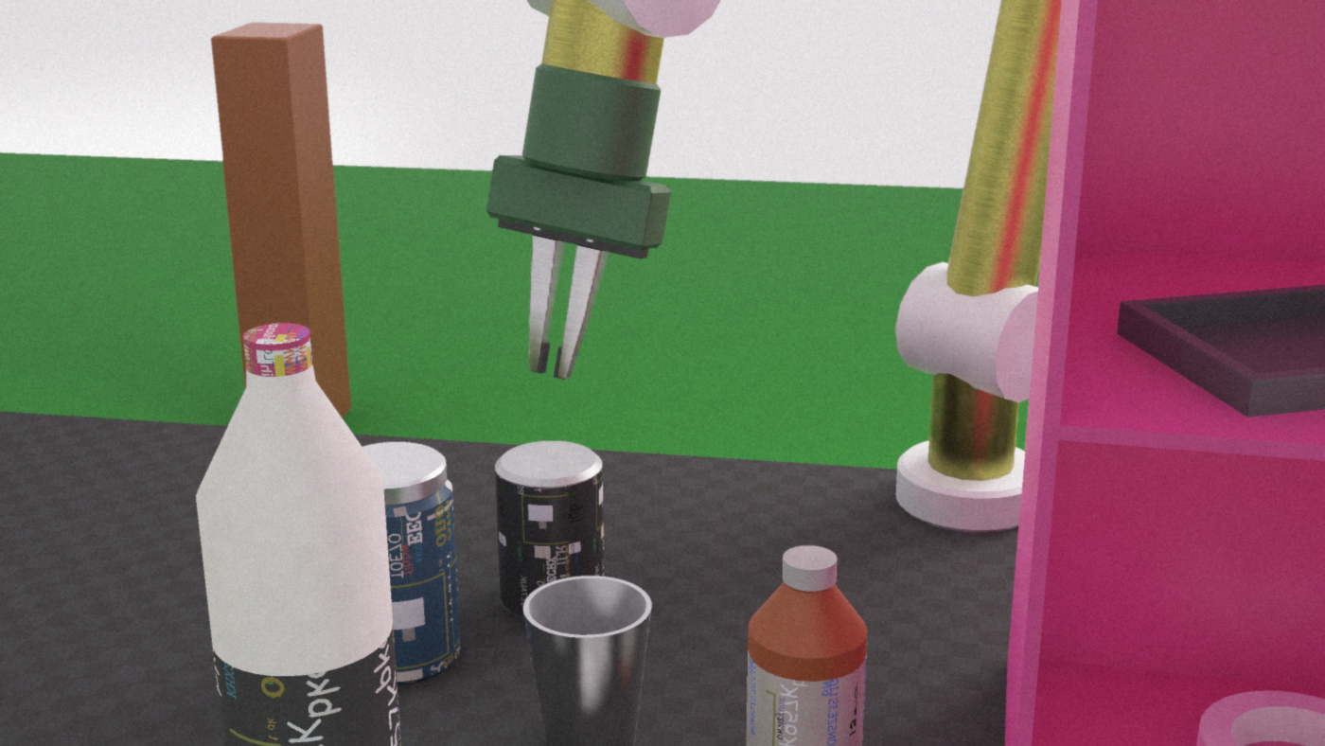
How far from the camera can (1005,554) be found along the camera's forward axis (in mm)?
1228

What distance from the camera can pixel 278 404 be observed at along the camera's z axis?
74.9cm

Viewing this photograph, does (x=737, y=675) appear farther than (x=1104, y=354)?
Yes

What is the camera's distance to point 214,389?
3654 mm

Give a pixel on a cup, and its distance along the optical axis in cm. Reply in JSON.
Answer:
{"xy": [589, 667], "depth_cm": 92.5}

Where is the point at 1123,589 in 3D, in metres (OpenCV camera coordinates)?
(0.295, 0.138, 1.040)

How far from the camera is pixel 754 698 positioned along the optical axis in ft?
3.011

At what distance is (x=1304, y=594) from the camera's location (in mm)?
1016

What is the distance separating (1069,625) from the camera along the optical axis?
1.057 metres

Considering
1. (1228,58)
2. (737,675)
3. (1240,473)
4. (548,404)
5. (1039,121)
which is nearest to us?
(1228,58)

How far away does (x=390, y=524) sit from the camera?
100.9 centimetres

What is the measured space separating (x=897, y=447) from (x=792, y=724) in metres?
2.463

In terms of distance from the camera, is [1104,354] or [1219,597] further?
[1219,597]

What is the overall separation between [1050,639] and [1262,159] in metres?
0.337

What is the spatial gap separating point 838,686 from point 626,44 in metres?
0.375

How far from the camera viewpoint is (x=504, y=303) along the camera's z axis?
423.9 centimetres

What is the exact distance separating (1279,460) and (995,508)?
0.293m

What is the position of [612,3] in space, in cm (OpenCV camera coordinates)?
(-2.7, -20.1, 88.4)
